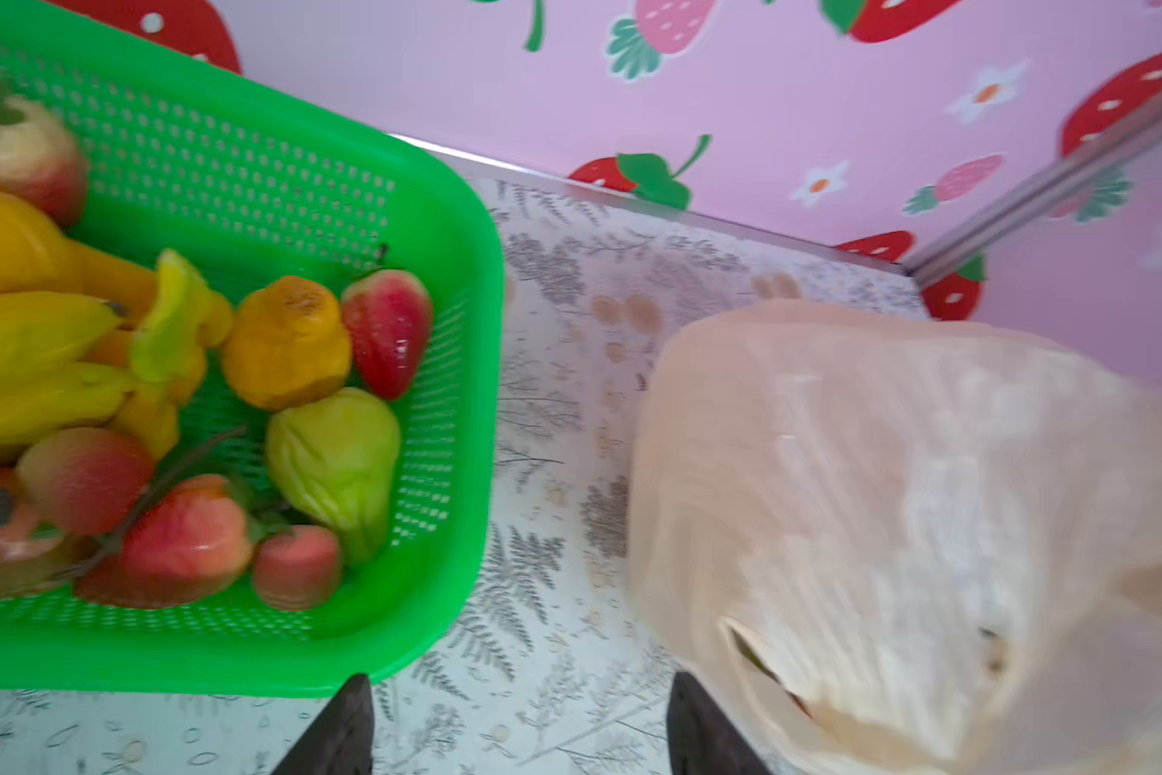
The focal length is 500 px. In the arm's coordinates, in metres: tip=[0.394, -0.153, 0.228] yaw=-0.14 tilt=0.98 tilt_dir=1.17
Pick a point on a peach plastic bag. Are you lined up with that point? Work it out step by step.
Peach plastic bag: at (948, 562)
Spot straight below the gripper: (371, 691)
Gap right in the image ≈ 0.165 m
Gap up in the image ≈ 0.037 m
Image right, in the arm's axes = (cos(yaw), sin(yaw)) = (cos(-0.14), sin(-0.14)) = (0.990, -0.140)
Image up, in the arm's axes = (-sin(yaw), cos(yaw)) = (0.140, 0.990)
Move = gap right * image right + gap up * image up = 0.165 * (0.990, -0.140) + 0.037 * (0.140, 0.990) = (0.169, 0.014) m
New position = tip + move = (0.394, -0.153) + (0.169, 0.014) = (0.563, -0.139) m
Distance to move = sqrt(0.169^2 + 0.014^2) = 0.170 m
Lined up (within 0.02 m)? 0.170 >= 0.02, so no
